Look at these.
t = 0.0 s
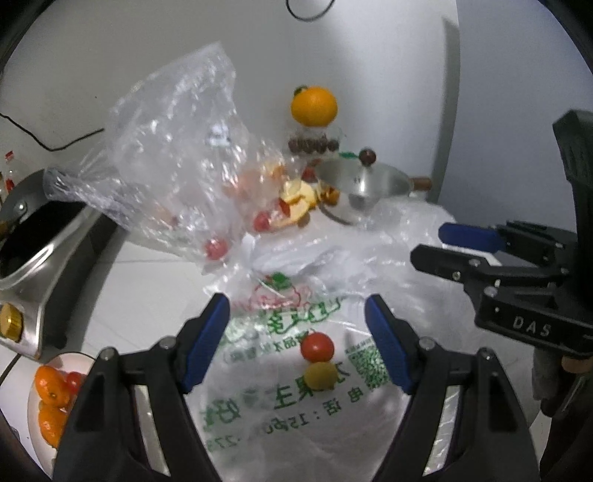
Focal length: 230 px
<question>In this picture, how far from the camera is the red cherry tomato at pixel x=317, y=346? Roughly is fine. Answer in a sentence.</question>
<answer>The distance from the camera to the red cherry tomato at pixel x=317, y=346 is 17 centimetres.</answer>
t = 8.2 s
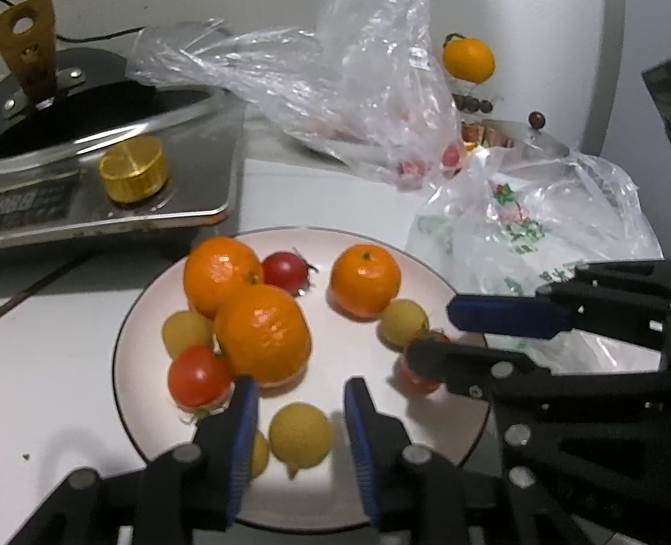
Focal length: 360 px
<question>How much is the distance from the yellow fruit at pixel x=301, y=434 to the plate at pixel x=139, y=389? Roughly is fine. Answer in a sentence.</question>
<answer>Measured point to point, the yellow fruit at pixel x=301, y=434 and the plate at pixel x=139, y=389 are 7 centimetres apart.</answer>
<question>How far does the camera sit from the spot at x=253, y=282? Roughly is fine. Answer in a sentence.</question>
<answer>Looking through the camera, the spot at x=253, y=282 is about 17 centimetres away.</answer>
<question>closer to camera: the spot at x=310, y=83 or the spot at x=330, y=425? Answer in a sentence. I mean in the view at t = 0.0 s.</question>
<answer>The spot at x=310, y=83 and the spot at x=330, y=425 differ in depth, and the closer of them is the spot at x=330, y=425.</answer>
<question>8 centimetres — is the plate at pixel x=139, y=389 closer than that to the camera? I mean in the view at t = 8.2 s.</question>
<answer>no</answer>
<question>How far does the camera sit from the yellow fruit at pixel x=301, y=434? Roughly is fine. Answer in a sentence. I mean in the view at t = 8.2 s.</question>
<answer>The estimated depth of the yellow fruit at pixel x=301, y=434 from the camera is 12 centimetres.</answer>
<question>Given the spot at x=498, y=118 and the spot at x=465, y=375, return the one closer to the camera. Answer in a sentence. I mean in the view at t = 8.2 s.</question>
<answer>From the camera's viewpoint, the closer of the spot at x=498, y=118 and the spot at x=465, y=375 is the spot at x=465, y=375.</answer>
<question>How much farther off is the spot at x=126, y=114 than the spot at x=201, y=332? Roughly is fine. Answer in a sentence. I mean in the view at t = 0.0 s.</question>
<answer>The range offset of the spot at x=126, y=114 beyond the spot at x=201, y=332 is 7 centimetres.</answer>
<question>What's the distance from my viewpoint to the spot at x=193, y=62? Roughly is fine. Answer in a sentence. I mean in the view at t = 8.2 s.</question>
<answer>In camera coordinates, the spot at x=193, y=62 has a depth of 31 centimetres.</answer>
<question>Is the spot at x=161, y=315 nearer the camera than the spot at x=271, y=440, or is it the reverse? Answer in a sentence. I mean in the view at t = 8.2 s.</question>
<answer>In the depth comparison of the spot at x=161, y=315 and the spot at x=271, y=440, the closer one is the spot at x=271, y=440.</answer>
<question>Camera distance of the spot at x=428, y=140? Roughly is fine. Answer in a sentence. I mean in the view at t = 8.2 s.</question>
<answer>By my estimate, the spot at x=428, y=140 is 37 centimetres from the camera.</answer>
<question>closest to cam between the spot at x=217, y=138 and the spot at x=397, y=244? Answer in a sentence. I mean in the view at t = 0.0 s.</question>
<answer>Between the spot at x=217, y=138 and the spot at x=397, y=244, the one that comes first in depth is the spot at x=397, y=244.</answer>
